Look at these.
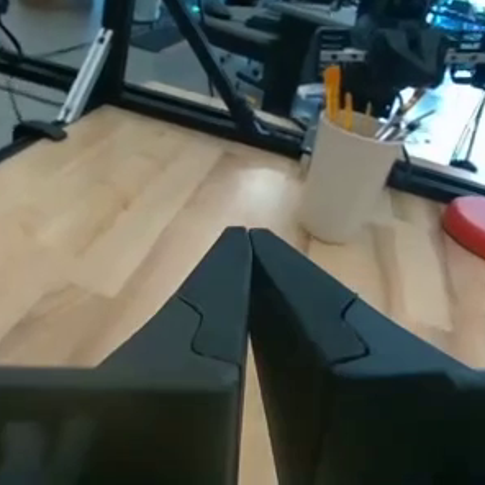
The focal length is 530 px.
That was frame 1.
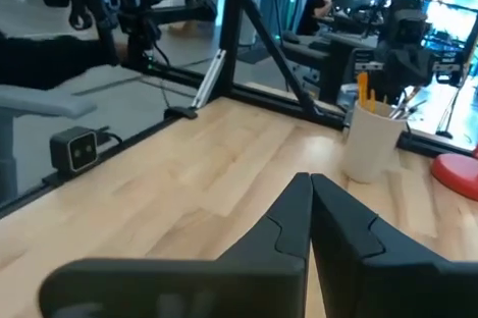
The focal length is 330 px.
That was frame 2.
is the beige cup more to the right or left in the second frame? right
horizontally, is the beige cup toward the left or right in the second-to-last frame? right
